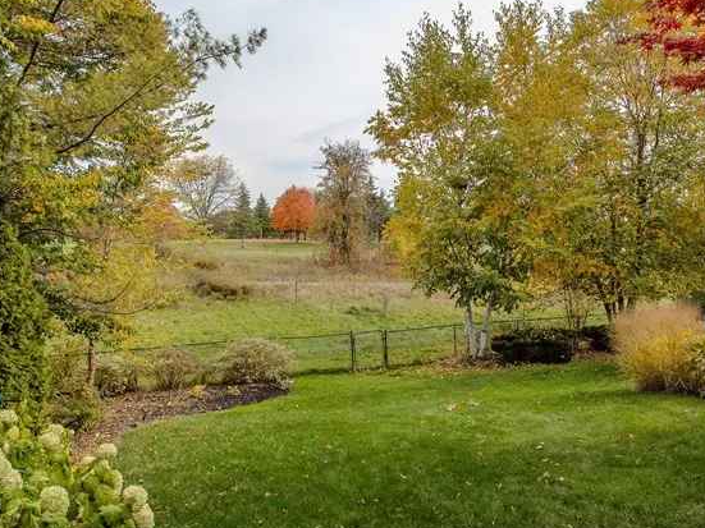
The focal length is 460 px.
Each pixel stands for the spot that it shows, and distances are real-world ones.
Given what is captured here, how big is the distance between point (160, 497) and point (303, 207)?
44.5 metres

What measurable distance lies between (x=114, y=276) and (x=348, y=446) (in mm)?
5145

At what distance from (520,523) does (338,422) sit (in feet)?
11.1

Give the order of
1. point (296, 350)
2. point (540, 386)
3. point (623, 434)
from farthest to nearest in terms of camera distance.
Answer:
1. point (296, 350)
2. point (540, 386)
3. point (623, 434)

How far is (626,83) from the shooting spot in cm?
1176

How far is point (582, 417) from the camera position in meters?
5.94

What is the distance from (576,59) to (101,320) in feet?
41.4

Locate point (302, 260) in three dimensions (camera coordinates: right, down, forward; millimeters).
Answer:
(-3322, -247, 31326)

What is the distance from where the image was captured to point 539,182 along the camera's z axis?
1109 centimetres

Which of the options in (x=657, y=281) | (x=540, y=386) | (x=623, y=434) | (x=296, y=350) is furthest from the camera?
(x=296, y=350)

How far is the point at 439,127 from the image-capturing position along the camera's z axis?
1204 cm

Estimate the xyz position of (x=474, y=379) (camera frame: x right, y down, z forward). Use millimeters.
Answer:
(2613, 2471, 9821)

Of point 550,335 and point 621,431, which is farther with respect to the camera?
point 550,335

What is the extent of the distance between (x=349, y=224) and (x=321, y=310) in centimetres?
883

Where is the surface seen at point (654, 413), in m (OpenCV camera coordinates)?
(3.87, 1.92, 5.77)

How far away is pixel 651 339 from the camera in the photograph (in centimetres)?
710

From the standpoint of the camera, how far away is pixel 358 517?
3.78 metres

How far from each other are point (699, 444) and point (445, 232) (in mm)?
7153

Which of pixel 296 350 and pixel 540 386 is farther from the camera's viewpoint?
pixel 296 350

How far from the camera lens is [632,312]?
9.09m

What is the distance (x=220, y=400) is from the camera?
9425 mm

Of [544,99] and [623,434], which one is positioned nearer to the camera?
[623,434]

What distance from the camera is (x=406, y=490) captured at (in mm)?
4171
